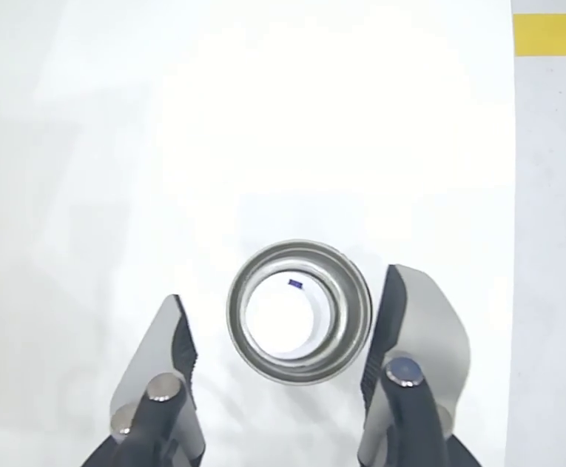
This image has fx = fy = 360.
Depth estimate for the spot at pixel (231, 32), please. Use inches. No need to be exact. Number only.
9
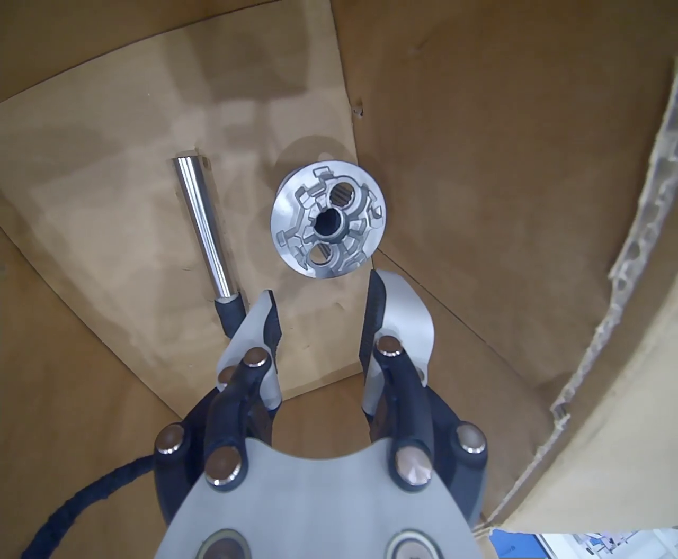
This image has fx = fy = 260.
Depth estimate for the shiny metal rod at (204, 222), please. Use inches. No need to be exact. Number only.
6
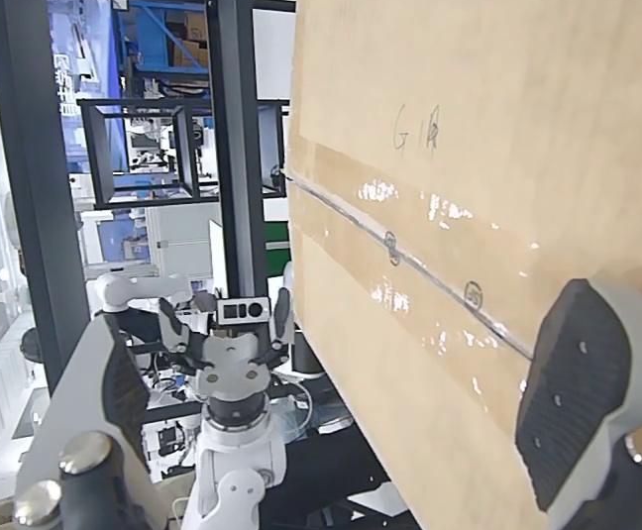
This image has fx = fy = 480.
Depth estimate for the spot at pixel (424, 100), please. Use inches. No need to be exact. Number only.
7
